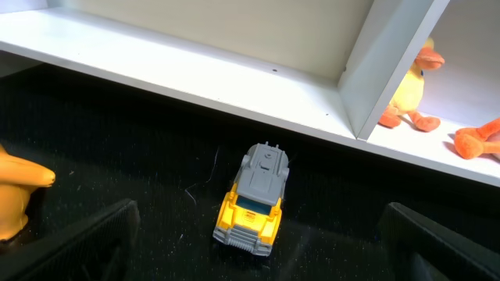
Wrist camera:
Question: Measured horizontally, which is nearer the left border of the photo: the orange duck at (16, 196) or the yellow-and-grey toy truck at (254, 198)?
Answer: The orange duck.

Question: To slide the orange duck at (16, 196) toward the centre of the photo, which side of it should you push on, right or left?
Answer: Left.

